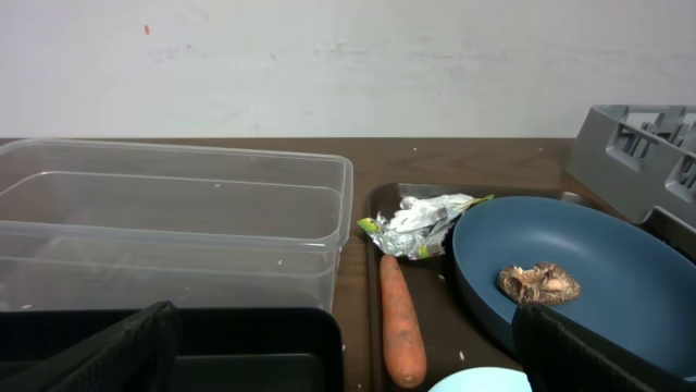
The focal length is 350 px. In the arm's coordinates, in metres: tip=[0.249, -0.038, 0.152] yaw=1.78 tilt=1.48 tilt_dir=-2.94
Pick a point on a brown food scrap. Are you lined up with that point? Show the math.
Brown food scrap: at (542, 284)
Where the gripper would land if lowered vertically: below the picture
Gap right in the picture ≈ 0.172 m
Gap up in the picture ≈ 0.152 m
Picture right, in the arm's axes = (cos(yaw), sin(yaw)) = (cos(1.78), sin(1.78)) = (-0.208, 0.978)
Picture up, in the arm's axes = (-sin(yaw), cos(yaw)) = (-0.978, -0.208)
Move = gap right × picture right + gap up × picture up = 0.172 × (-0.208, 0.978) + 0.152 × (-0.978, -0.208) = (-0.184, 0.137) m
Target = tip + move = (0.249, -0.038) + (-0.184, 0.137) = (0.065, 0.099) m
Length of the move = √((-0.184)² + 0.137²) = 0.229 m
Lined up (within 0.02 m)? 0.229 ≥ 0.02, so no
